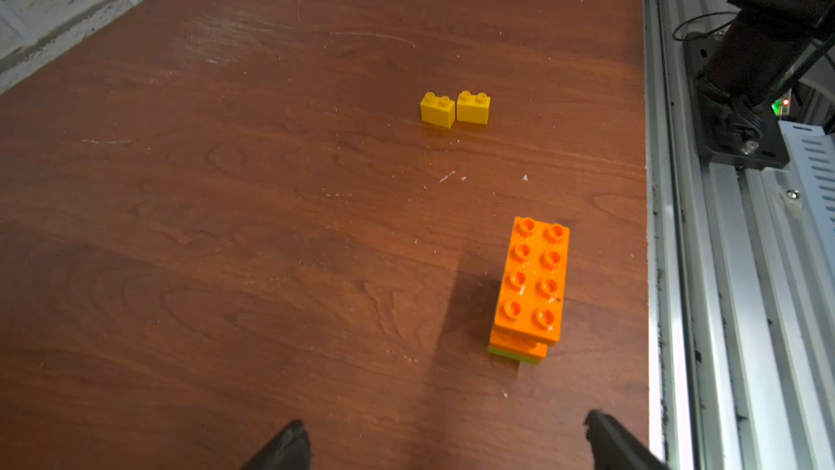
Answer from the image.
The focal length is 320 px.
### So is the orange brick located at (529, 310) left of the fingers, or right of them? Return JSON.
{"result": "right"}

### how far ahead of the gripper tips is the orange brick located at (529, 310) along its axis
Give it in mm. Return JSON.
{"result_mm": 73}

